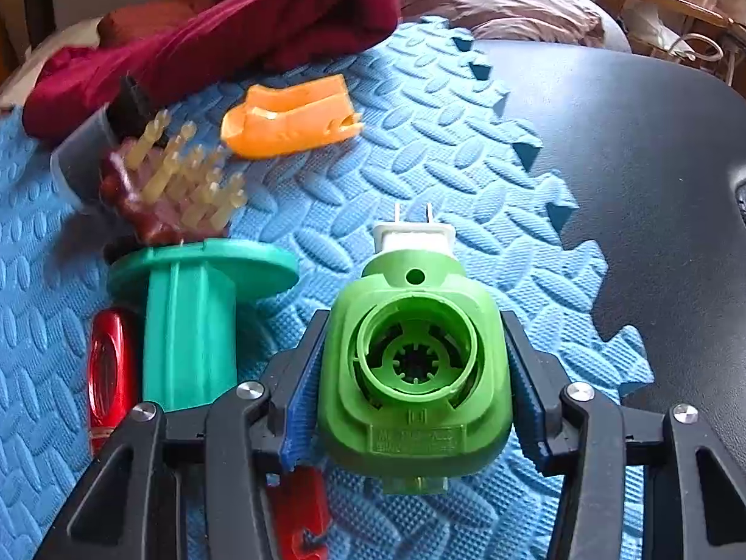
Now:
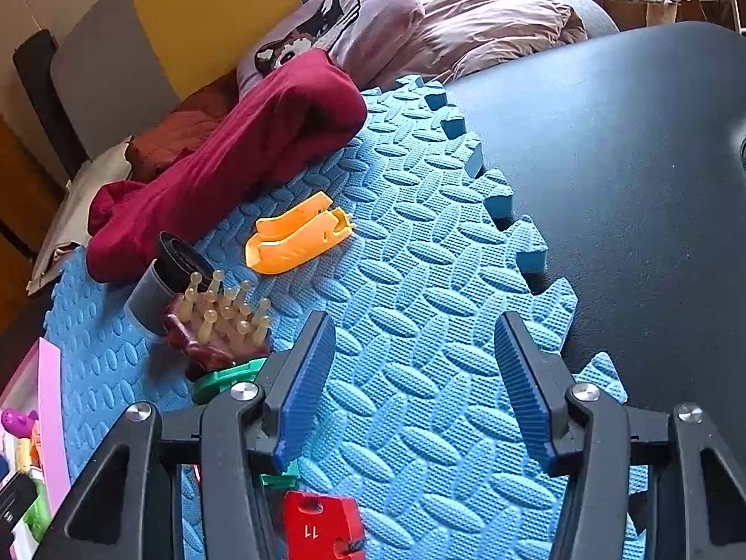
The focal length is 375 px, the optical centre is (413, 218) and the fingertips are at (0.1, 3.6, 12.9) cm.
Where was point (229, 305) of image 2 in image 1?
[197, 162]
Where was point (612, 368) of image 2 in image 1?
[640, 344]
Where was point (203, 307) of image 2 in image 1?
[157, 161]
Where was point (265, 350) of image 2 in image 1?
[224, 236]
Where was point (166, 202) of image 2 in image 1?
[139, 56]
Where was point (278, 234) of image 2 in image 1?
[273, 109]
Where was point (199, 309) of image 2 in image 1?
[152, 162]
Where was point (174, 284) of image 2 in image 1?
[127, 129]
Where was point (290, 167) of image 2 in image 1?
[297, 54]
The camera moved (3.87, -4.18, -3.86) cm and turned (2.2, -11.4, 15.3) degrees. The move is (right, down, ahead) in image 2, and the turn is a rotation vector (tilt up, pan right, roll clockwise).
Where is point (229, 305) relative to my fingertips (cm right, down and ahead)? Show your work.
Same point in image 1: (197, 162)
Lens distortion: too large to triangulate
Depth by eye ~ 17.5 cm
Right of the camera ~ -9.6 cm
Down from the camera ~ 4.5 cm
From the fingertips = (right, down, depth) - fingertips = (-9.6, 4.5, 17.5) - (0.1, 3.6, 12.9) = (-9.7, 0.9, 4.6) cm
If I closed now, would that point be between the fingertips? no
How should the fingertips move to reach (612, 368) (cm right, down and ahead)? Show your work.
Same point in image 1: (640, 344)
Lens distortion: too large to triangulate
Depth by eye ~ 14.5 cm
Right of the camera ~ 9.1 cm
Down from the camera ~ 6.9 cm
From the fingertips = (right, down, depth) - fingertips = (9.1, 6.9, 14.5) - (0.1, 3.6, 12.9) = (9.0, 3.3, 1.6) cm
If I closed now, would that point be between the fingertips? no
